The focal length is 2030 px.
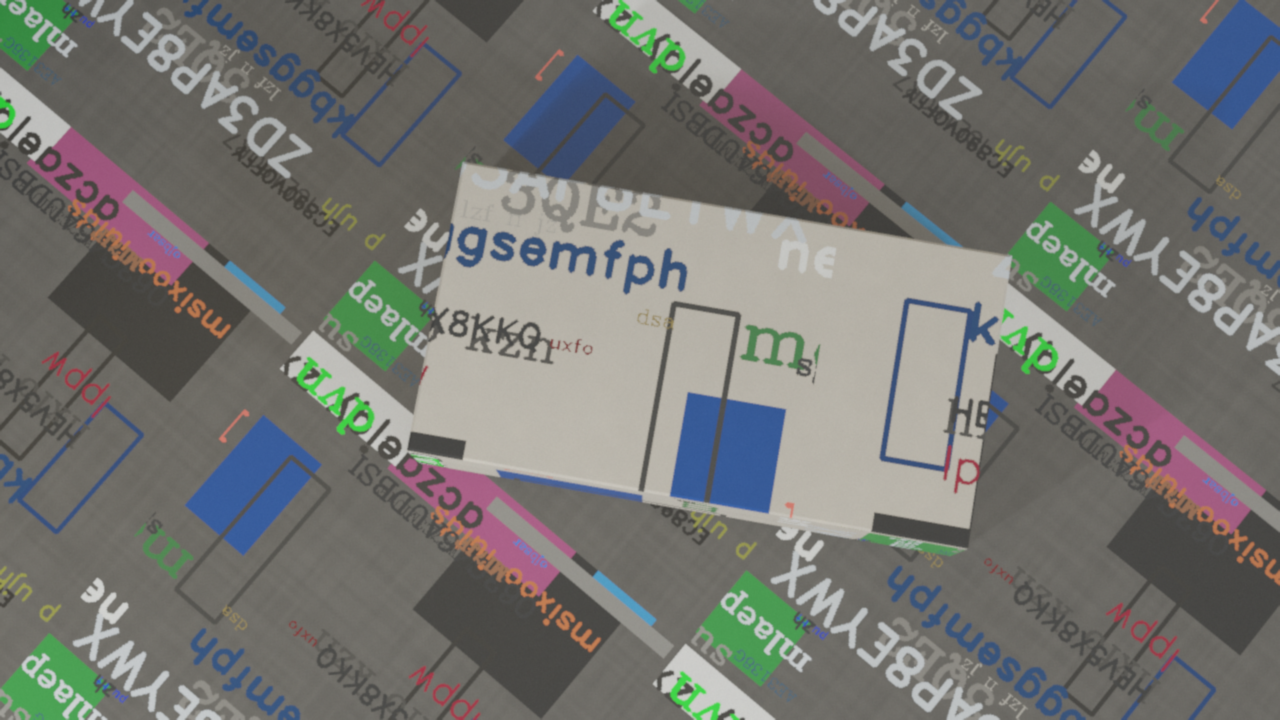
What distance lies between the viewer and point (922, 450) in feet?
2.023

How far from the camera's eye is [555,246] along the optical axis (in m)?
0.626

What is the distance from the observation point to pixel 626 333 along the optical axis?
62.2 cm

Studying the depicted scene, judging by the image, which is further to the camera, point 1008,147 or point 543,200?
point 1008,147

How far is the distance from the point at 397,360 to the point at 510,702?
11.6 cm

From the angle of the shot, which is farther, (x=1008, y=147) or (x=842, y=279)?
(x=1008, y=147)

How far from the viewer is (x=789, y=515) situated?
61.4 cm

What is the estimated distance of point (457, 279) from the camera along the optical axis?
625mm

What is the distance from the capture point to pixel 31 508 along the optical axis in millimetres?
651

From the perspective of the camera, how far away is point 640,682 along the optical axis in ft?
2.107

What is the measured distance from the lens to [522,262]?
62.6 centimetres

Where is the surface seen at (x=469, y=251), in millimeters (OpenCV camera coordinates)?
(-52, -33, 626)

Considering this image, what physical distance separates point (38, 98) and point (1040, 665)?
374 millimetres

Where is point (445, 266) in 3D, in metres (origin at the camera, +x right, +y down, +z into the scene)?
(-0.060, -0.029, 0.625)

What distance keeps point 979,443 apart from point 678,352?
9.5 cm

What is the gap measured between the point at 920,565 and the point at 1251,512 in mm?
108

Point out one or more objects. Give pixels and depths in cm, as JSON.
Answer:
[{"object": "box", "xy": [711, 359], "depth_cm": 62.1}]
